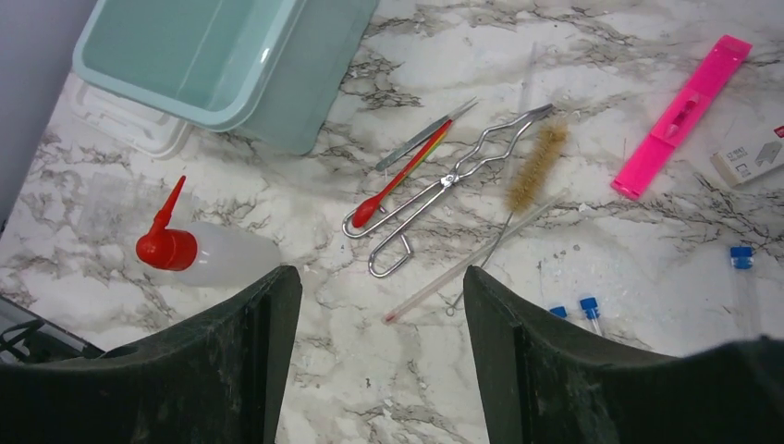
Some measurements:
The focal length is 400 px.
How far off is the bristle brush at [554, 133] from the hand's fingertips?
Estimated at 29.5 cm.
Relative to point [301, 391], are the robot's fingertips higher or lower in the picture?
The robot's fingertips are higher in the picture.
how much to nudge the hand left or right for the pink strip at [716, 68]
Looks like 28.2 cm right.
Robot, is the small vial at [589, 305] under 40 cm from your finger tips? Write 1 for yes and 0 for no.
1
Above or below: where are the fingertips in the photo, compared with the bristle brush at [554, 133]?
The fingertips appear below the bristle brush at [554, 133] in the photo.
